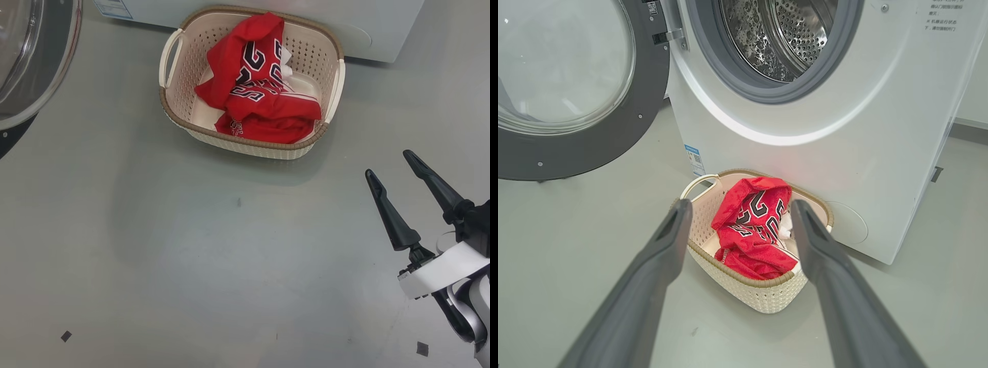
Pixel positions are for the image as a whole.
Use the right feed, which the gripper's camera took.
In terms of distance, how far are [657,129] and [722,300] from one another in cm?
98.1

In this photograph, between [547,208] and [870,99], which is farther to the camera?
[547,208]

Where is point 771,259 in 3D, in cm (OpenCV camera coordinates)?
(4.8, 13.3, 44.1)

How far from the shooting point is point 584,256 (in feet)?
2.049

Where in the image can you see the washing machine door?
(521, 86)

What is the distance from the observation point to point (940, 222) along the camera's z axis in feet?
1.949

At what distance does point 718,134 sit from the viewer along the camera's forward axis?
1.910 feet

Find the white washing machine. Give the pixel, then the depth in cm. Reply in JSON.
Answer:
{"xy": [865, 127], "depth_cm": 38.2}

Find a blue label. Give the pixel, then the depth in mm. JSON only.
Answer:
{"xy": [695, 159], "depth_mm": 688}

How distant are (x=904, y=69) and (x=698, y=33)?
1.171ft

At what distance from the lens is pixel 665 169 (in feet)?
3.046

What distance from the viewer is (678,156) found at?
3.286 feet

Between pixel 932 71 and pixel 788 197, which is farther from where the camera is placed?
pixel 788 197

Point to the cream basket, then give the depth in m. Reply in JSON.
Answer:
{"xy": [763, 297], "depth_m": 0.396}

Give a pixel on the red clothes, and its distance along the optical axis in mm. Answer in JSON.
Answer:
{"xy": [755, 231], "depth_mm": 488}

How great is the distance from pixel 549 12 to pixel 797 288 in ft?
1.679

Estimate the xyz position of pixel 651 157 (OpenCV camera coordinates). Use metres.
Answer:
(-0.372, -0.104, 1.015)

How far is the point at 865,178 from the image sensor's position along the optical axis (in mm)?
425

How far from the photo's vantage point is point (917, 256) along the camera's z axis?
20.79 inches

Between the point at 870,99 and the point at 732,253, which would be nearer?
the point at 870,99

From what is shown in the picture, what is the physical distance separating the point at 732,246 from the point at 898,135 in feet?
1.038

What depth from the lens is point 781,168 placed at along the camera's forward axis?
52.3 cm
